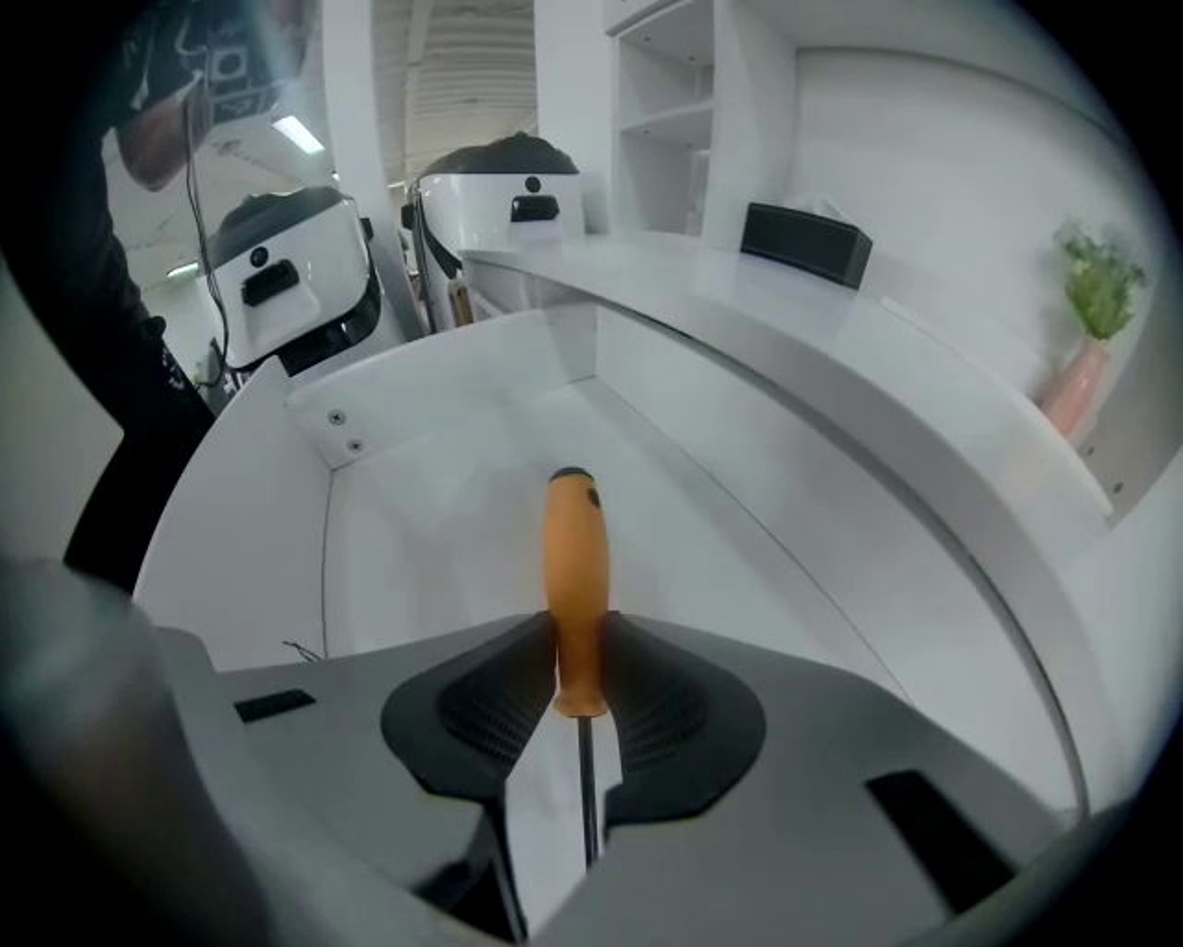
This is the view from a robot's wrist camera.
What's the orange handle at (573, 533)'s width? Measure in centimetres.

2.5 cm

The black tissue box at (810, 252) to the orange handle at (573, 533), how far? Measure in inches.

22.2 in

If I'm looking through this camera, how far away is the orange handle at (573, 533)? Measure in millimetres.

109 mm

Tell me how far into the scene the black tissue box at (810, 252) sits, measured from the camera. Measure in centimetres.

31.1 cm

